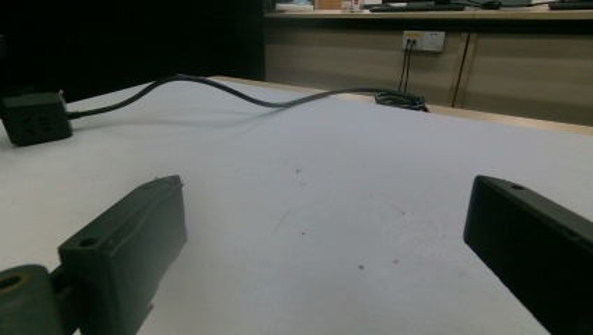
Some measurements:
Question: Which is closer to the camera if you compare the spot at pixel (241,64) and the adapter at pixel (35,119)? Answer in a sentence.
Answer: Of the two, the spot at pixel (241,64) and the adapter at pixel (35,119), the one nearest the camera is the adapter at pixel (35,119).

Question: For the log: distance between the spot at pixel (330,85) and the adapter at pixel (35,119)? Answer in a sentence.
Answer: The spot at pixel (330,85) and the adapter at pixel (35,119) sit about 1459 millimetres from each other.

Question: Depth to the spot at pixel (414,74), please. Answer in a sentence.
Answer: The distance from the camera to the spot at pixel (414,74) is 1423 millimetres.

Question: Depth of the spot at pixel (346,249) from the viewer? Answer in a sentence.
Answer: In this image, the depth of the spot at pixel (346,249) is roughly 197 millimetres.

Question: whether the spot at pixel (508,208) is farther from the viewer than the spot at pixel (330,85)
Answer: no

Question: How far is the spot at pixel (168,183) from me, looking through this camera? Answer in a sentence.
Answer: The camera sees the spot at pixel (168,183) at a depth of 84 millimetres.

